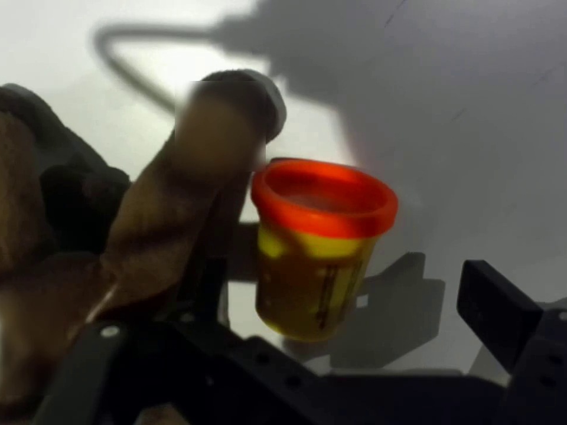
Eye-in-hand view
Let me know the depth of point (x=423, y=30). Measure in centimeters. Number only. 16
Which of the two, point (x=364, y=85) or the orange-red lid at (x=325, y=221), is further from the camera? point (x=364, y=85)
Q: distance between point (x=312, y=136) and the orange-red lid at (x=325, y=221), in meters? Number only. 0.05
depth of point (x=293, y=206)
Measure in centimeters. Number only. 14
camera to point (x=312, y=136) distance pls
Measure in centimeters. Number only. 18
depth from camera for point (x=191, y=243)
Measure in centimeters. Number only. 13
